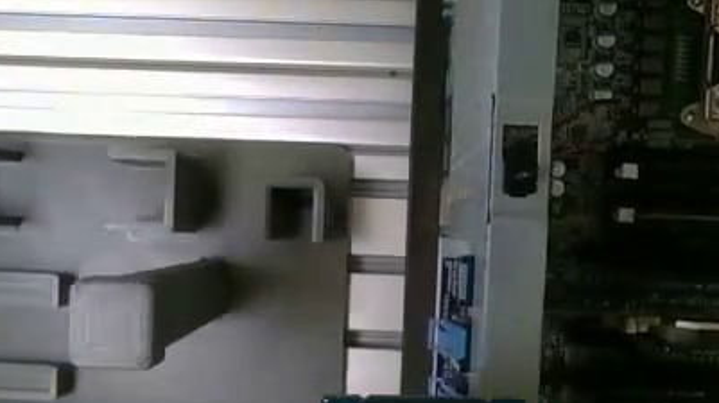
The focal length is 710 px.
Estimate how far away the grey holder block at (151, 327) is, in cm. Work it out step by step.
Physical span ~ 3.0 cm
Edges: (143, 272), (157, 363)
Span in pixels = sqrt((157 - 143)**2 + (363 - 272)**2) = 92 px
Distance = focal length * physical span / span in pixels = 710 * 3.0 / 92 = 23.2 cm
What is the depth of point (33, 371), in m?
0.361
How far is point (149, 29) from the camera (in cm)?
36.5
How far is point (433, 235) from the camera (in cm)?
35.1
